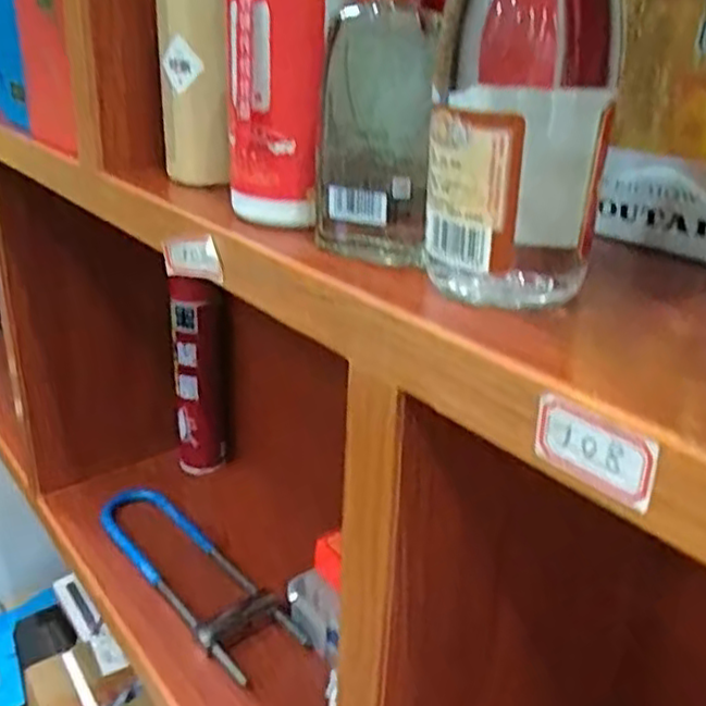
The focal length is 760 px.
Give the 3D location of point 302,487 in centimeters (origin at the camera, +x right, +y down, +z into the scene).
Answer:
(-7.2, 18.9, 107.6)

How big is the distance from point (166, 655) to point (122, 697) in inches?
12.81

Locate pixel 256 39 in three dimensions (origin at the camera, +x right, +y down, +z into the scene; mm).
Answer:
(-49, -159, 374)

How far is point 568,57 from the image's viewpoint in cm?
32.5

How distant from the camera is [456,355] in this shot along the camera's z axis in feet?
0.97

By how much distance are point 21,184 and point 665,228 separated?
62.7 cm

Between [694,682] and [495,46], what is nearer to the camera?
[495,46]

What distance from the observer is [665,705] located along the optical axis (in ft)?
1.98

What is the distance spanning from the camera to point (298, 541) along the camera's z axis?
108.5 cm

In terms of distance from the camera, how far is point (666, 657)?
60.1cm

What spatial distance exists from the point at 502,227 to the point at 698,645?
0.45 meters

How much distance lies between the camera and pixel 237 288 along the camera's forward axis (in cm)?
41.9

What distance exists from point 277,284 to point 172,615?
563 mm

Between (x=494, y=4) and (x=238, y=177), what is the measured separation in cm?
19.1

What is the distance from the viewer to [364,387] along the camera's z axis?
347 mm

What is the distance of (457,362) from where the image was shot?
0.30 metres

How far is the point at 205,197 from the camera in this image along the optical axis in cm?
48.0

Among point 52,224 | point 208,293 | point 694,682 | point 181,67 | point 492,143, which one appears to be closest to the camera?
point 492,143

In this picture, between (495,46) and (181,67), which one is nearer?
(495,46)

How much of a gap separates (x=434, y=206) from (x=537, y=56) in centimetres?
7.5

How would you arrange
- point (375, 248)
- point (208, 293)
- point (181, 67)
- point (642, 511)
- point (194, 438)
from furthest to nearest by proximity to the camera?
point (194, 438), point (208, 293), point (181, 67), point (375, 248), point (642, 511)

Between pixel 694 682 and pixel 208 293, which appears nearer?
pixel 694 682

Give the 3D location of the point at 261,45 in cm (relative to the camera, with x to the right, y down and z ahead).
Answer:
(-4.7, -15.9, 38.0)
